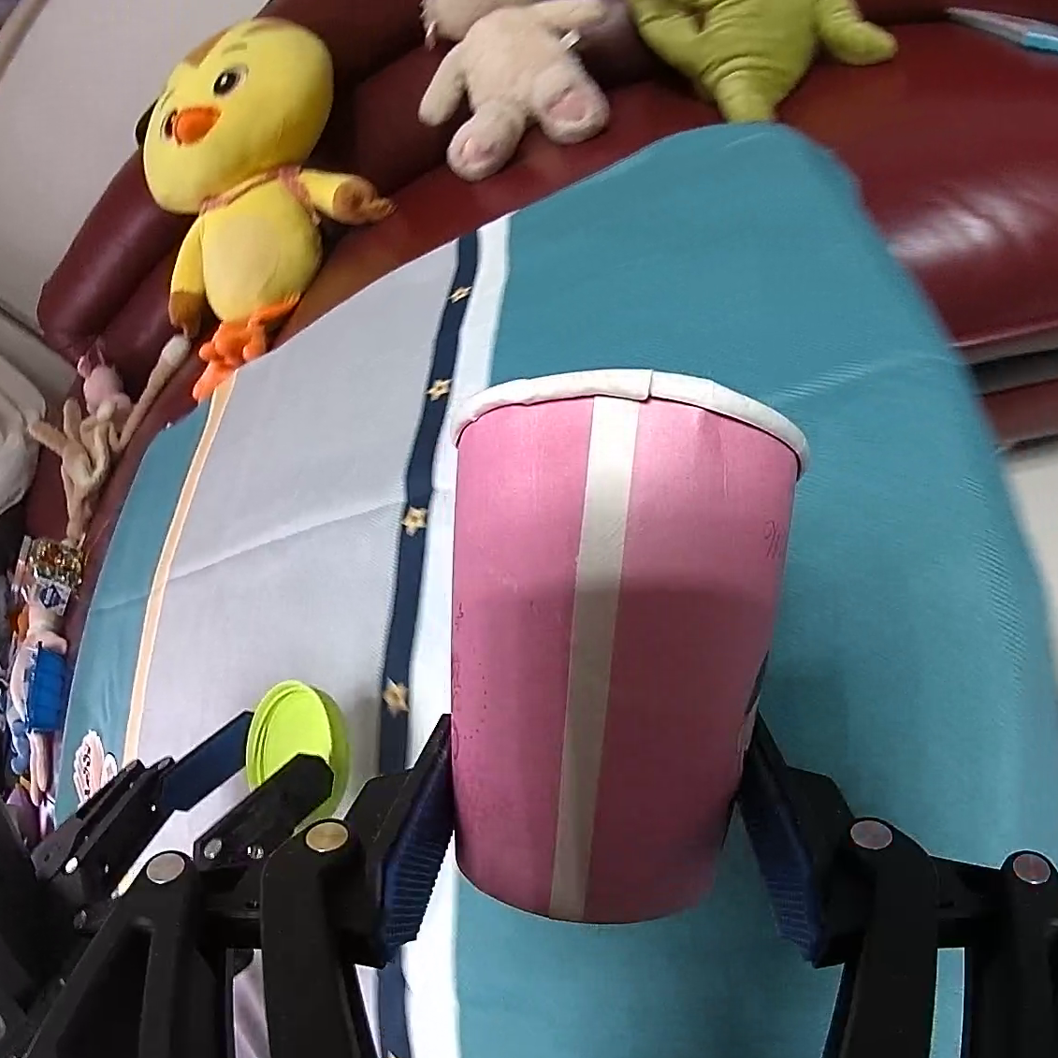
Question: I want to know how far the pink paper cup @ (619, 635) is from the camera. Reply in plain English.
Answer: In camera coordinates, the pink paper cup @ (619, 635) has a depth of 8.1 centimeters.

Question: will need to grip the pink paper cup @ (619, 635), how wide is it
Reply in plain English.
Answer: The breadth of the pink paper cup @ (619, 635) is about 5.3 centimeters.

